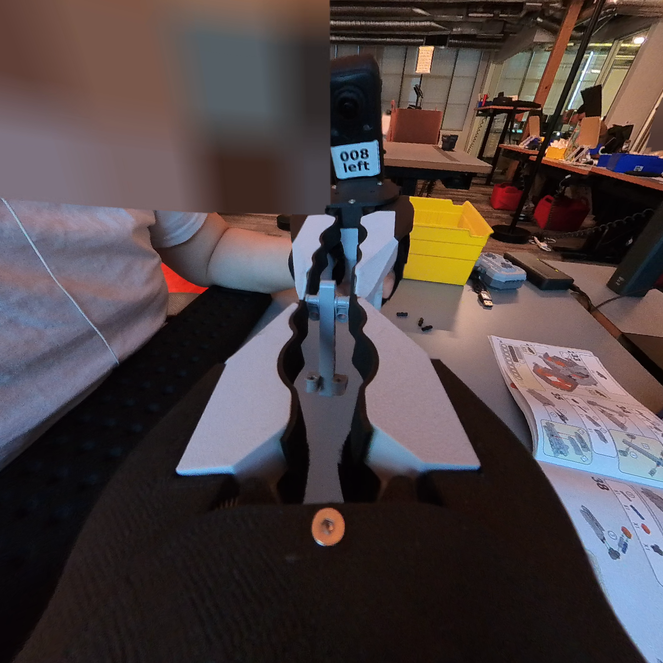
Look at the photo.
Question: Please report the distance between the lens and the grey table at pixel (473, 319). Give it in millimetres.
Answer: 428 millimetres

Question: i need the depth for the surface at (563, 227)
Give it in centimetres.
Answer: 318.4 centimetres

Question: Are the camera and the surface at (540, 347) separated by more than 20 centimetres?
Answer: yes

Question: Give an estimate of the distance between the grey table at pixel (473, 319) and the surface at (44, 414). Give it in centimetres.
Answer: 48.3 centimetres

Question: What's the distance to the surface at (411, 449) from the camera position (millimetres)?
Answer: 67 millimetres

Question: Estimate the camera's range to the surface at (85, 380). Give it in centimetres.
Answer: 24.1 centimetres

